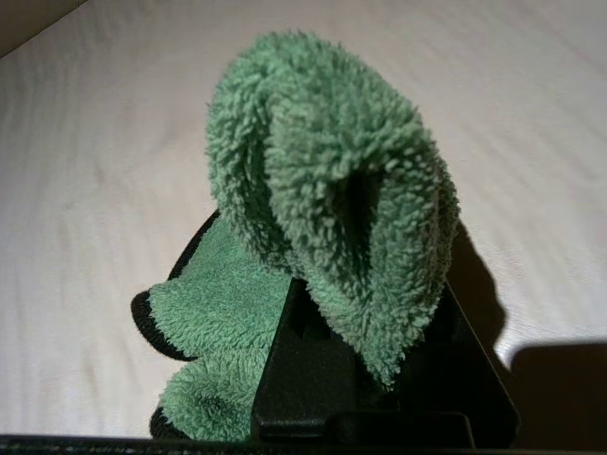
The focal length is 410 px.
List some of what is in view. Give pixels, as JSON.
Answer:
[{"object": "fluffy green cloth", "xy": [329, 189]}]

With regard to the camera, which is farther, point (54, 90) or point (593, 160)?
point (54, 90)

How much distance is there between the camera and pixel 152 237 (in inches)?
8.82

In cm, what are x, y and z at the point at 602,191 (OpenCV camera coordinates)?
(11.1, -1.4, 14.6)

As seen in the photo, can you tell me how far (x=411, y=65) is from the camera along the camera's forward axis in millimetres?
202

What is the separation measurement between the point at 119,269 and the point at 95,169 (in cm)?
8.0

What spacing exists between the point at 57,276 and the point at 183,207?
3.40 inches

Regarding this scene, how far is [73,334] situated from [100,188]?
0.088m

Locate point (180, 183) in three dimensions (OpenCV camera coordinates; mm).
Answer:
(-67, -24, 231)

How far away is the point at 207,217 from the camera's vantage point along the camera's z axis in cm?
21.4

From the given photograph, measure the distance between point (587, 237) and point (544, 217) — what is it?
0.016 meters

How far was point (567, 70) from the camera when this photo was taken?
6.69 inches

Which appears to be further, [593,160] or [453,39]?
[453,39]

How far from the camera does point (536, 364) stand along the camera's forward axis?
134 mm

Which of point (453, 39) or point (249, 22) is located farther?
point (249, 22)

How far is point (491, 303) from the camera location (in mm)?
147

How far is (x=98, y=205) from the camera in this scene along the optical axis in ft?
0.822

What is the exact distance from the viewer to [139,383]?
0.627 ft
